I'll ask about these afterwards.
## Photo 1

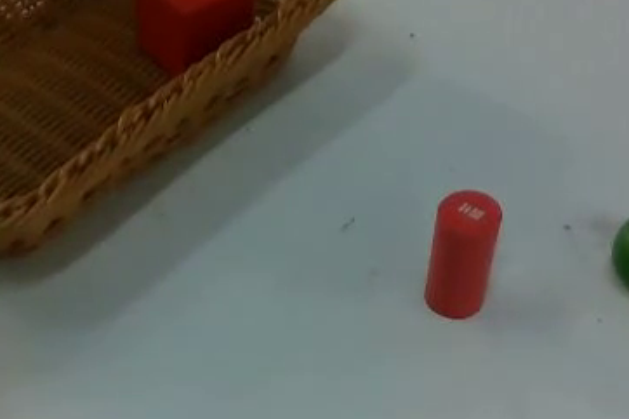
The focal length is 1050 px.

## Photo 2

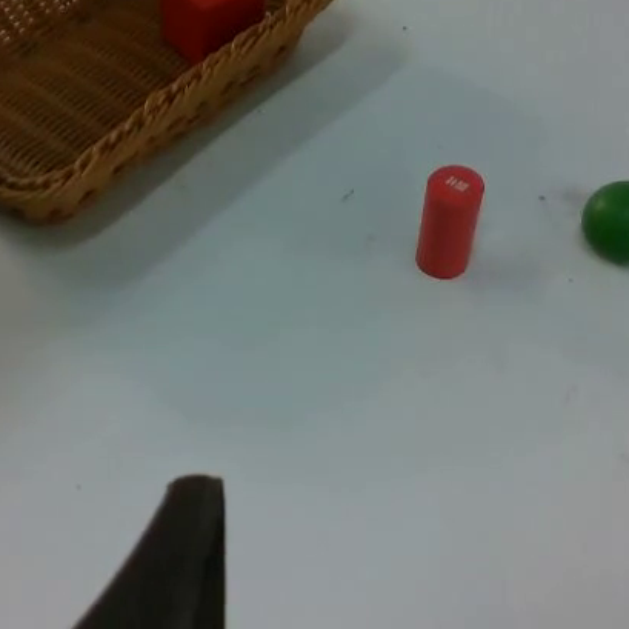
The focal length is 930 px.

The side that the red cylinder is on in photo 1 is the right.
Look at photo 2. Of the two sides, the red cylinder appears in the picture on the right.
